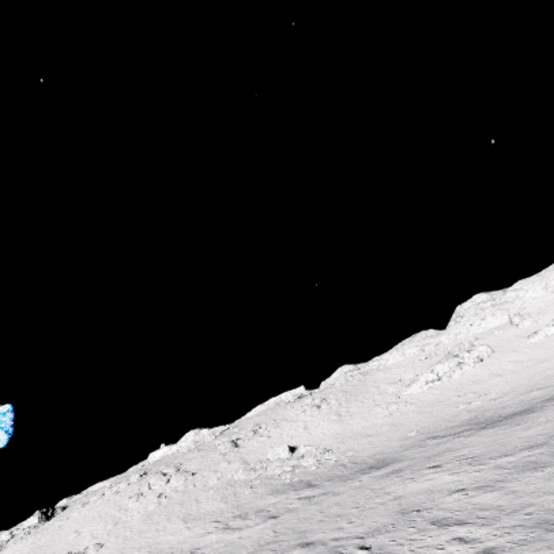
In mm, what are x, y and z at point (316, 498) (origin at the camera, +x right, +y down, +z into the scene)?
(2823, 16188, 29638)

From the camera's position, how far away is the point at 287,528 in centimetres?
2484

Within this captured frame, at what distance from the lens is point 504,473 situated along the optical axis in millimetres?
21337

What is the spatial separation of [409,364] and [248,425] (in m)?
24.9

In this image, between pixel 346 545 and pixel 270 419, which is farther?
pixel 270 419

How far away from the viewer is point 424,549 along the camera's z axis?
16856 mm

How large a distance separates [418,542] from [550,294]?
188ft

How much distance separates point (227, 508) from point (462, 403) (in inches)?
1006

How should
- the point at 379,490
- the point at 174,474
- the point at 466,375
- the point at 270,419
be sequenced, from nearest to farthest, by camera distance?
the point at 379,490
the point at 174,474
the point at 466,375
the point at 270,419

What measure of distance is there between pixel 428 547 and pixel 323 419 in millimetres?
35505

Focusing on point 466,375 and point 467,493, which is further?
point 466,375

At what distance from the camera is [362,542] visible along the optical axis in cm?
1922

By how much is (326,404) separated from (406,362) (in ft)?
51.6

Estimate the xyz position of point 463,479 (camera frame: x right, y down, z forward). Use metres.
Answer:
(10.01, 11.09, 22.53)

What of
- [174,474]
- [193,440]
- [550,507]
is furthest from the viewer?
[193,440]

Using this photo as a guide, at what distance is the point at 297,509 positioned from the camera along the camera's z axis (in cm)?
2855

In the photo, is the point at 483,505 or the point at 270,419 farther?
the point at 270,419

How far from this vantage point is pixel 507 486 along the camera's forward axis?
19.7 metres

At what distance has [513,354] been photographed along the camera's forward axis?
51224 mm

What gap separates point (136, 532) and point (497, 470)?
3108 cm

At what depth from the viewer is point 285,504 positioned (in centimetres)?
3124

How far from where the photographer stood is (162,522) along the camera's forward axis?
36880 millimetres

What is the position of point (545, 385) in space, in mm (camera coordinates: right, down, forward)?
(24353, 10308, 39509)
